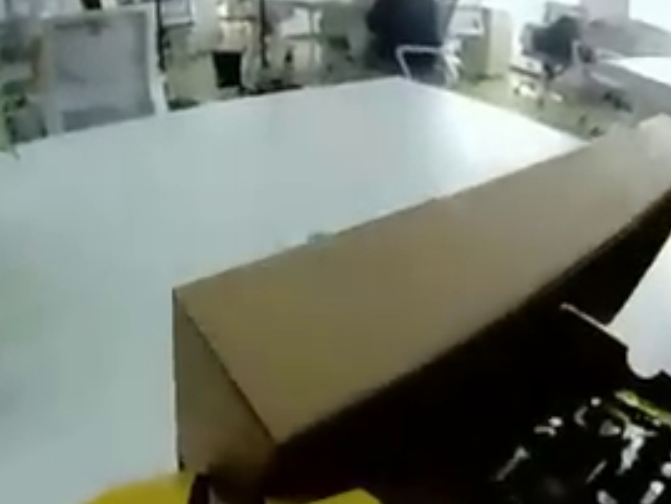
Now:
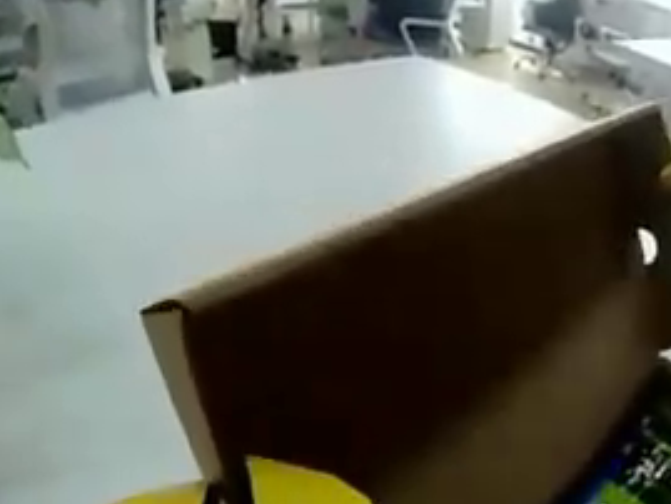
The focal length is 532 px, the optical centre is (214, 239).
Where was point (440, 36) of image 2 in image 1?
[435, 62]
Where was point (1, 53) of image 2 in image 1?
[10, 81]
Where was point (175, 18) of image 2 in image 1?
[180, 48]
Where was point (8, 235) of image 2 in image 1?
[6, 229]
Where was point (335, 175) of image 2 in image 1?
[299, 179]
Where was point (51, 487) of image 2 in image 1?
[24, 417]
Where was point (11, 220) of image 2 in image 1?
[9, 217]
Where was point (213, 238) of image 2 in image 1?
[182, 230]
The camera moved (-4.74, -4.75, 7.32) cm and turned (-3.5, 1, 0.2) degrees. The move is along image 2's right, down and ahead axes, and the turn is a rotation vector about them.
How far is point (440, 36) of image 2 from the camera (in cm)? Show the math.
Match in image 1: (435, 62)
Lens distortion: too large to triangulate
Estimated depth ≈ 280.4 cm
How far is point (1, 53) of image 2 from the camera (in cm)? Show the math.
Match in image 1: (10, 81)
Lens distortion: too large to triangulate
Estimated depth ≈ 262.9 cm
